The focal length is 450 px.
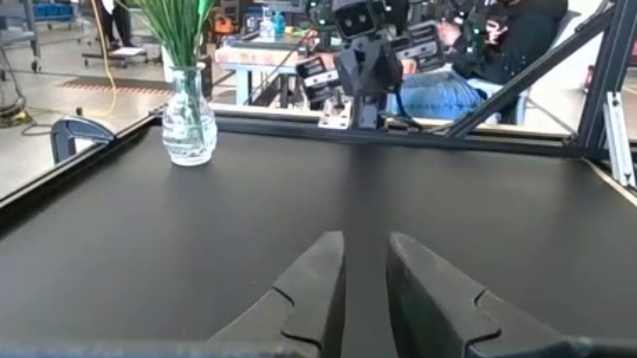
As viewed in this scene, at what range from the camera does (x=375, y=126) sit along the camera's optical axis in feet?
2.442

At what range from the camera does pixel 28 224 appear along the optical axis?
0.460 meters

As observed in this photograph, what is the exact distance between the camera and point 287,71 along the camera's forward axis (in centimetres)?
181.0

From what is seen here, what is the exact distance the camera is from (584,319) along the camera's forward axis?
0.348 metres

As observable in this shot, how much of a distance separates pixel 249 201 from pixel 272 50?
1.404m

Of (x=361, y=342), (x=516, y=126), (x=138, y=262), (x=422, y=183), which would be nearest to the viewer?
(x=361, y=342)

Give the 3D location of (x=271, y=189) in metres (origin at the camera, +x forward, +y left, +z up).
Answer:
(0.554, 0.058, -0.013)

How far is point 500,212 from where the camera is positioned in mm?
519

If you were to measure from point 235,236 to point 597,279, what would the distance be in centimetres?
34.1

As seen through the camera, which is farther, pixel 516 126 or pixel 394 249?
pixel 516 126

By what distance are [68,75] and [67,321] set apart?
522.2 centimetres

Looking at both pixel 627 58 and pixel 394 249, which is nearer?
pixel 394 249

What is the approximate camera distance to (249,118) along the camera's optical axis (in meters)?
0.803

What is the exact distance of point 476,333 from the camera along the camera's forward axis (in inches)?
2.39

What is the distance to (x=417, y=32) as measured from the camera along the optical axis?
0.539 metres

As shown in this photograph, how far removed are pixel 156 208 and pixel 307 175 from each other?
196mm

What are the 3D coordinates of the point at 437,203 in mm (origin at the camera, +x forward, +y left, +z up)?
(537, -143, -29)

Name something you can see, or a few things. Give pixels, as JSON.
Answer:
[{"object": "seated person", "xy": [508, 20]}]
